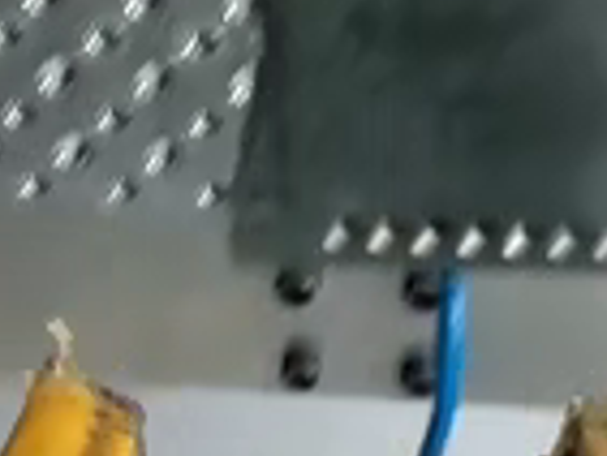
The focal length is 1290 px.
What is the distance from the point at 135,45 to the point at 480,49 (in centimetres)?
17.3

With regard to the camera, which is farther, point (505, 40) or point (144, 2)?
point (144, 2)

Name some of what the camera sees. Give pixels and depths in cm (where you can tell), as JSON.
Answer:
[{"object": "blue cable", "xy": [445, 346]}, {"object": "dark block", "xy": [480, 70], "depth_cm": 10.3}]

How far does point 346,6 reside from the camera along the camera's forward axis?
10.1cm

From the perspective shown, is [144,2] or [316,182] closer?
[316,182]

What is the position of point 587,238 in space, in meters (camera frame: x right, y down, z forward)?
(0.025, 0.001, 0.114)

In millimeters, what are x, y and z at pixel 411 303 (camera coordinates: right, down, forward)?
(26, 18, 308)

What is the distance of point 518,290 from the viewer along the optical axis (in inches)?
11.97

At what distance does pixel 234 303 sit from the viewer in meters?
0.313

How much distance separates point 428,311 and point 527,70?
20.8 cm

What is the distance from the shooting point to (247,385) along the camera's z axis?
0.332 m

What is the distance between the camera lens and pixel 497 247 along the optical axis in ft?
0.379

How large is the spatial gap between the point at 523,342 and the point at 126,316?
9.7cm

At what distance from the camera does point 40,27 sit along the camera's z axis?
26.5cm

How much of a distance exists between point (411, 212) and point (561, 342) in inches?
8.22

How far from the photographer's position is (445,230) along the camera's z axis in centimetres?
11.5

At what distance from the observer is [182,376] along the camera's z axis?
33.2 cm
